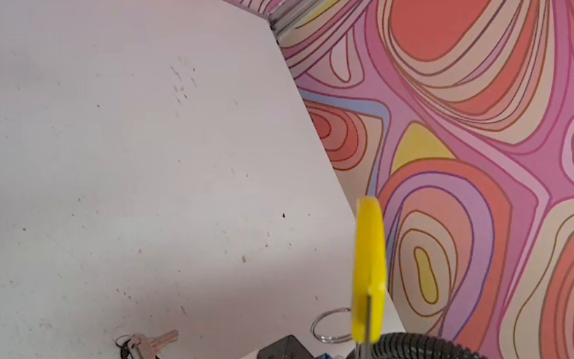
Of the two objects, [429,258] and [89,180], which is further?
[429,258]

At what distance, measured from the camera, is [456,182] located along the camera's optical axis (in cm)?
79.7

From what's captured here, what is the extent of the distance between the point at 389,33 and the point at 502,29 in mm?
190

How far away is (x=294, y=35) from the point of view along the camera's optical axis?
37.79 inches

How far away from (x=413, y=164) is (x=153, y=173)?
0.49 metres

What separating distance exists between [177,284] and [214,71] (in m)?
0.32

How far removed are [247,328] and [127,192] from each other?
172mm

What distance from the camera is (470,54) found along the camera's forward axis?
0.78 meters

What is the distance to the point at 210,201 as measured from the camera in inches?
21.67

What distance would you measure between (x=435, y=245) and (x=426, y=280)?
0.06 metres

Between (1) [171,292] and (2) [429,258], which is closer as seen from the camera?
(1) [171,292]

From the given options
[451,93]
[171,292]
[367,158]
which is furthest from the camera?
[367,158]

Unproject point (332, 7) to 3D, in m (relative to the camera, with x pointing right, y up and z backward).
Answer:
(0.089, 0.296, -0.919)

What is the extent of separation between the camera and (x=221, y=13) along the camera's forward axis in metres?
0.77

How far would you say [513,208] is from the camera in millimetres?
746

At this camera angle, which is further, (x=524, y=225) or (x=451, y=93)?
(x=451, y=93)

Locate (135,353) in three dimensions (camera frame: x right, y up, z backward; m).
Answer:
(-0.116, -0.128, -0.391)

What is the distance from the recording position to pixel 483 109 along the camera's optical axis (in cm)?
77.1

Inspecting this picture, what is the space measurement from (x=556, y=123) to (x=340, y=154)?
1.219 ft

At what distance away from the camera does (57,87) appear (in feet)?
1.52

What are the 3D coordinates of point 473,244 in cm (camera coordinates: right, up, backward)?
(31.3, -10.2, -78.3)

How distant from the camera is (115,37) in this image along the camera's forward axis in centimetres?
55.8

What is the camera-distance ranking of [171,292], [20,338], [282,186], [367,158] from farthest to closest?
[367,158] → [282,186] → [171,292] → [20,338]
